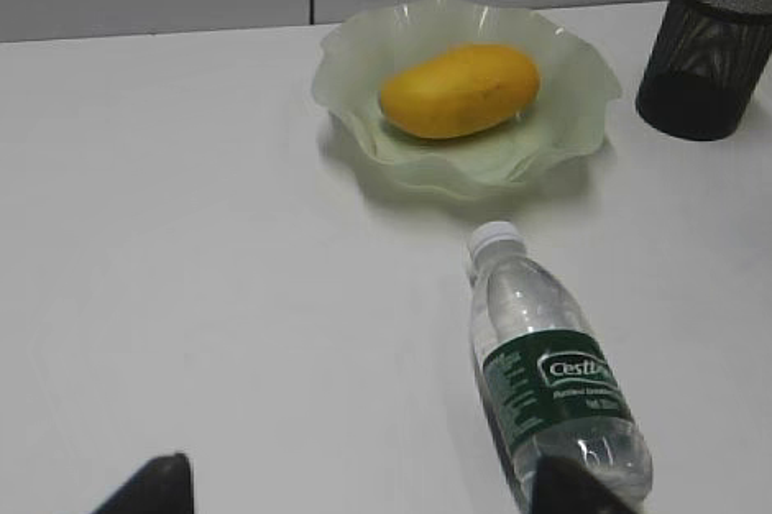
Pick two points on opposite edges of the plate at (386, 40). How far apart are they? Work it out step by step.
Actual size ~ 19.4 cm
Edges: (313, 77), (603, 120)
Size in the image = sqrt((603 - 313)**2 + (120 - 77)**2) = 293 px
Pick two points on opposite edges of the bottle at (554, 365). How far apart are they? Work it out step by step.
Actual size ~ 5.8 cm
Edges: (488, 397), (598, 345)
Size in the image = sqrt((598 - 488)**2 + (397 - 345)**2) = 122 px
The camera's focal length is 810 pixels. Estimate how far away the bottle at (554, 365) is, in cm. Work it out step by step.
Depth = focal length * actual size / size in the image = 810 * 5.8 / 122 = 38.5 cm
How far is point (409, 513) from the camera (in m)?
0.377
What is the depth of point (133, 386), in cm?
42.4
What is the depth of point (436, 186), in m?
0.524
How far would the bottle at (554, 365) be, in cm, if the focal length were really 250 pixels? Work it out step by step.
Depth = focal length * actual size / size in the image = 250 * 5.8 / 122 = 11.9 cm
